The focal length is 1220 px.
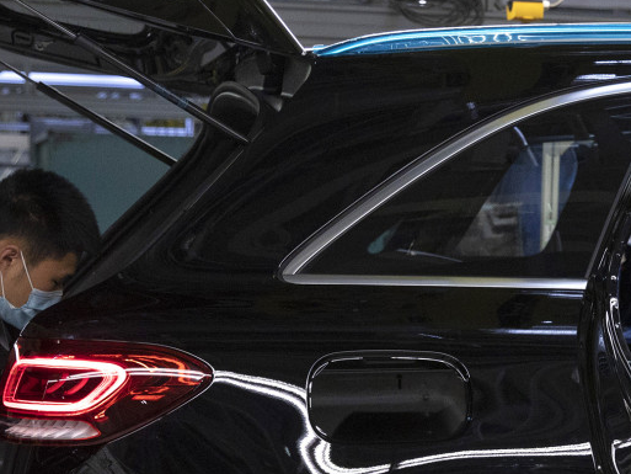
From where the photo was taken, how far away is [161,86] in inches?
70.6

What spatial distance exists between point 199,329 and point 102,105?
7450 millimetres

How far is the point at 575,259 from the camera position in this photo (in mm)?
1527

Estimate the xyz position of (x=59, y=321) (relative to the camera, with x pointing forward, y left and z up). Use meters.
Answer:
(1.56, 0.31, -0.10)

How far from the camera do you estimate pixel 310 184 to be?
1570 mm

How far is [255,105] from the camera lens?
1.63 m

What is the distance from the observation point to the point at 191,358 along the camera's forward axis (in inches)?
59.5

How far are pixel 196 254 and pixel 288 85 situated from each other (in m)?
0.26

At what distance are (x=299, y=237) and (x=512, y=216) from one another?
28 cm

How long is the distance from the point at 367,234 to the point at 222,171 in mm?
207

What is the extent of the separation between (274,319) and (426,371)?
19cm

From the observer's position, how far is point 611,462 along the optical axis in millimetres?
1490

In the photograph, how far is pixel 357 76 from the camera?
1624 millimetres

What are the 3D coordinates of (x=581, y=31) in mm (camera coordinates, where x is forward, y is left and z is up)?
(1675, -369, 288)

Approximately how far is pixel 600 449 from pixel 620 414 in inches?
2.1

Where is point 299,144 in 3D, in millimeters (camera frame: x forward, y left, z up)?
(1589, 18, 118)

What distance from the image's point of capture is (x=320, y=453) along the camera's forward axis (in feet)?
4.85

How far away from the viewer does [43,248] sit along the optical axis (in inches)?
82.5
